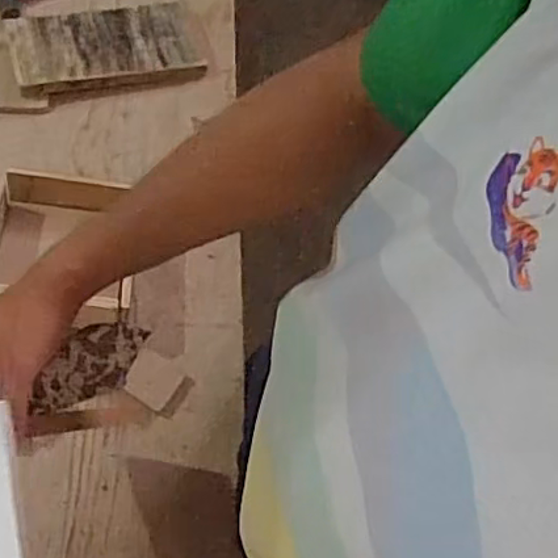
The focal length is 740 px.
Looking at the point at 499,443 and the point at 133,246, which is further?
the point at 133,246

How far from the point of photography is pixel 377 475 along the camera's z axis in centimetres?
34.0

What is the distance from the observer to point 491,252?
0.280m

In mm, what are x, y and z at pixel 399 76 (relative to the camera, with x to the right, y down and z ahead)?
(63, -109, 413)

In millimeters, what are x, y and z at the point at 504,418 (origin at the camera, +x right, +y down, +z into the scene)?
(77, 49, 268)

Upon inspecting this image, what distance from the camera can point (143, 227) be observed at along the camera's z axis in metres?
0.480

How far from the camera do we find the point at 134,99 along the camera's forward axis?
0.847m

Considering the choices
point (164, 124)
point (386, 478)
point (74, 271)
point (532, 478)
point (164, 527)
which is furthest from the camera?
point (164, 124)

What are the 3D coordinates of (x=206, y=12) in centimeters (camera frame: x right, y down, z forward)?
(-9.0, -32.4, 90.4)

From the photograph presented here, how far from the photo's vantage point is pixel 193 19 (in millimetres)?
893

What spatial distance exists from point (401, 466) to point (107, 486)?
0.415 metres

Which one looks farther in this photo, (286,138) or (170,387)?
(170,387)

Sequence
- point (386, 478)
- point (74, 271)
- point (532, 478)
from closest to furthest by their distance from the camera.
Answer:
point (532, 478), point (386, 478), point (74, 271)

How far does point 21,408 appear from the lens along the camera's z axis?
0.462 meters

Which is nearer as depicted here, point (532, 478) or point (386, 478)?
point (532, 478)

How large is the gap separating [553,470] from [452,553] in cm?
6.0

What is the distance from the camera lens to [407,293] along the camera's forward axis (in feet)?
1.121

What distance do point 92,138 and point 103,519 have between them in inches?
16.54

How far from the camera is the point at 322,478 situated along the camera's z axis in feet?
1.272

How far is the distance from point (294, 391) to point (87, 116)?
520 millimetres

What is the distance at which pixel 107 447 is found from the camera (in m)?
0.673

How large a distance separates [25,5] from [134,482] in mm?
580

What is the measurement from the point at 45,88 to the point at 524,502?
72.5cm
